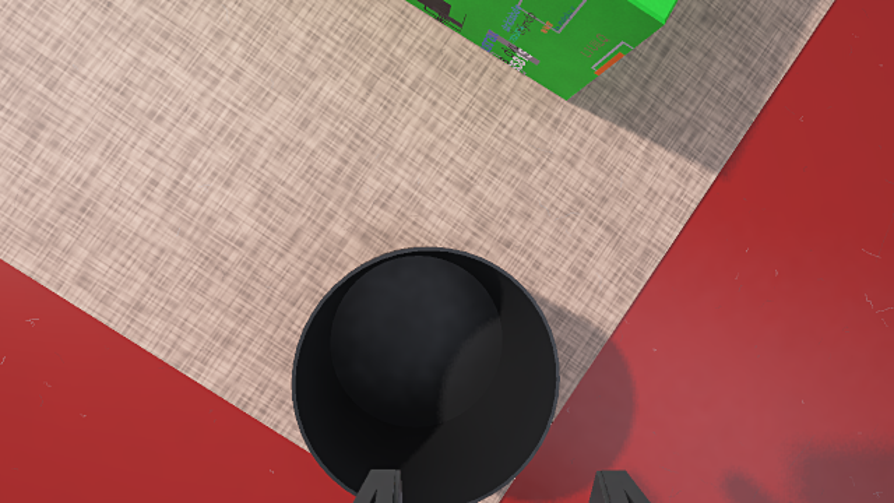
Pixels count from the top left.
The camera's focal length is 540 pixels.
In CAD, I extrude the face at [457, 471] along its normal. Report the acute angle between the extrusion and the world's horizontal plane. 1 deg
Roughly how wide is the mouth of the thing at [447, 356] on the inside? 7 centimetres
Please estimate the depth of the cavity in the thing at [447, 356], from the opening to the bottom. 6 centimetres
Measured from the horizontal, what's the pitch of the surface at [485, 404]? 82 deg
